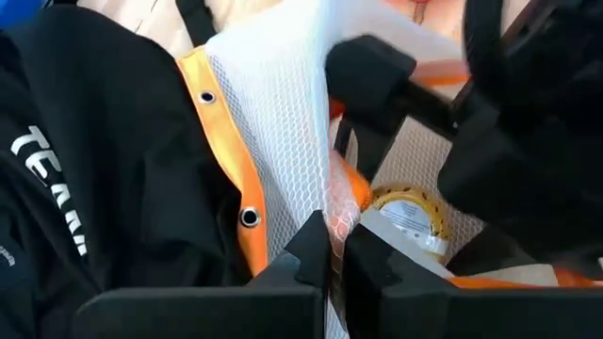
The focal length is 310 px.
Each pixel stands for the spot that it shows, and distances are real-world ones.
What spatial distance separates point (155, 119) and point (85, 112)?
0.054 m

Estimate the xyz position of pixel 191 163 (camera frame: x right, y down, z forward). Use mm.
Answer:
(-77, -6, 210)

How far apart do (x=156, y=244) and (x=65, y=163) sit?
9.5 centimetres

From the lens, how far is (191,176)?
0.203m

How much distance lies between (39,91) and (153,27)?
16.1 centimetres

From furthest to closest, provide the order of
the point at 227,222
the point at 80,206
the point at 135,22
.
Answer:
the point at 135,22 → the point at 80,206 → the point at 227,222

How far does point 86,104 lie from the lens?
0.239 metres

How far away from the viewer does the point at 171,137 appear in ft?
0.756

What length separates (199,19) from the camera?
312mm

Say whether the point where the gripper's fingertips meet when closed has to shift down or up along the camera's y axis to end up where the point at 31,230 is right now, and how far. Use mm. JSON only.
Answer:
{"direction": "down", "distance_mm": 31}

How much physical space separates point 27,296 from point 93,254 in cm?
10.5

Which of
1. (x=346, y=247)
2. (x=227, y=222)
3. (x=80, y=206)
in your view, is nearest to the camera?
(x=346, y=247)

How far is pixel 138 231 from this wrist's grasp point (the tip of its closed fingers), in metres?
0.175

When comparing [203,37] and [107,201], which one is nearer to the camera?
[107,201]

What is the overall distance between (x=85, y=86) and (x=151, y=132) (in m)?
0.066

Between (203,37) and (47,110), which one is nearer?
(47,110)

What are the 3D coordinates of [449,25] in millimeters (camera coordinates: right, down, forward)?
(126, -126, 260)

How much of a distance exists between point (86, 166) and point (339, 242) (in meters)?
0.223

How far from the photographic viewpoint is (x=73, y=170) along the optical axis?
22.3 cm

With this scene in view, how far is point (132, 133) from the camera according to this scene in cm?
24.3

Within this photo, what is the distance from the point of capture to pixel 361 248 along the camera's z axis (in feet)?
0.247

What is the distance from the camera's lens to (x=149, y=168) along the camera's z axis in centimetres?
22.8

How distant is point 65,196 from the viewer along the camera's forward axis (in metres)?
0.252

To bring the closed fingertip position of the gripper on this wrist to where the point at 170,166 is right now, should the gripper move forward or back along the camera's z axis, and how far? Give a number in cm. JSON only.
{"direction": "forward", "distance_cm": 10.6}

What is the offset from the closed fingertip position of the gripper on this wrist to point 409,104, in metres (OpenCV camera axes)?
(0.043, -0.054, 0.045)

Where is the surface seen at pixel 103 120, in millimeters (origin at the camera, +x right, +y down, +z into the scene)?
(-161, -42, 242)

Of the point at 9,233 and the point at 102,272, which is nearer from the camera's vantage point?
the point at 102,272
